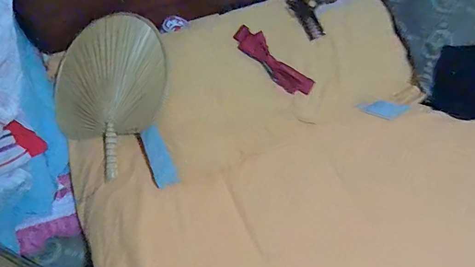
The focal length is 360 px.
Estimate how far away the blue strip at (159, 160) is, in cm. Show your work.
Edges: (148, 128), (169, 185)
Real size ≈ 12.5 cm
Apparent size = √((169 − 148)² + (185 − 128)²) = 61 px
Depth = focal length × real size / apparent size = 360 × 12.5 / 61 = 73.8 cm
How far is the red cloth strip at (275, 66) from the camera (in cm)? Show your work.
Edges: (238, 29), (308, 94)
Real size ≈ 21.5 cm
Apparent size = √((308 − 238)² + (94 − 29)²) = 96 px
Depth = focal length × real size / apparent size = 360 × 21.5 / 96 = 80.6 cm
